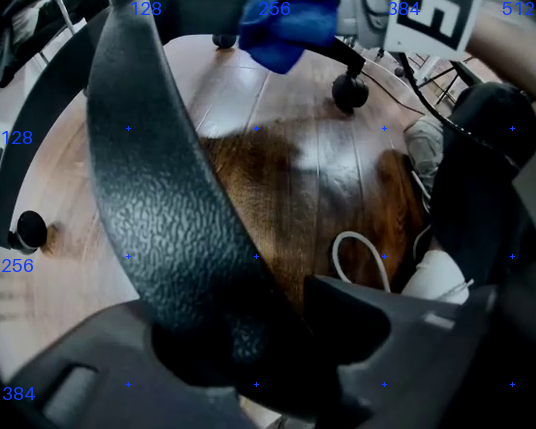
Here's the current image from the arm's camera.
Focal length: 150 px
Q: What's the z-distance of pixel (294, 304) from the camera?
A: 12.7 centimetres.
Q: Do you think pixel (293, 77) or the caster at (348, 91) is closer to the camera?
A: The caster at (348, 91).
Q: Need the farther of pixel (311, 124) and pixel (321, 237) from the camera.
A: Pixel (311, 124).
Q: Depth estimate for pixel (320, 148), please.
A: 18.3 centimetres.
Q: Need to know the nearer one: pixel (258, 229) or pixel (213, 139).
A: Pixel (258, 229).
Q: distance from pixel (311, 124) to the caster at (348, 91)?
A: 11.7 centimetres.
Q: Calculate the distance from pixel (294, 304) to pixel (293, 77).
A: 39.2 centimetres.
